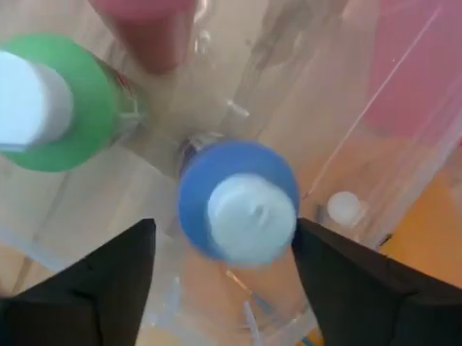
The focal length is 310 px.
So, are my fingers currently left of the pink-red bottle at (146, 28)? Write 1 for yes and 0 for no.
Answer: 0
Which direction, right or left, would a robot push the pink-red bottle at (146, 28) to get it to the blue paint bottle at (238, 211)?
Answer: right
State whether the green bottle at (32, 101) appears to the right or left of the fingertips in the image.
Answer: left
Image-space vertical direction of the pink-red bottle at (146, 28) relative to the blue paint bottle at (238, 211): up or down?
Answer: up
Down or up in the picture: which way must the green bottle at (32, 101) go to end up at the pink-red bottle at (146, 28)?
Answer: up
